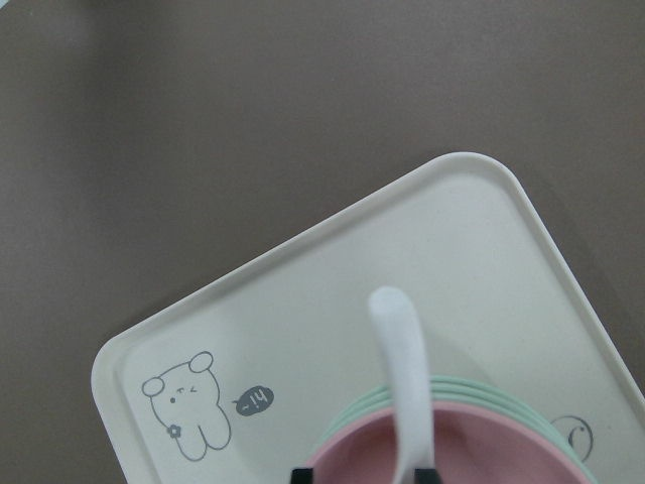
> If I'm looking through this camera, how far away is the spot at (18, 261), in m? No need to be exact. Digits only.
0.36
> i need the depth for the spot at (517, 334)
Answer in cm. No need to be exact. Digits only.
26
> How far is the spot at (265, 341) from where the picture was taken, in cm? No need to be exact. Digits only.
30
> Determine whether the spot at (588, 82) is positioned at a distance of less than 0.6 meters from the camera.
Yes
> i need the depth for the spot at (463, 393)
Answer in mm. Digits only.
257
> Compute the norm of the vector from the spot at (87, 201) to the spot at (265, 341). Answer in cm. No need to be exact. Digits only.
17
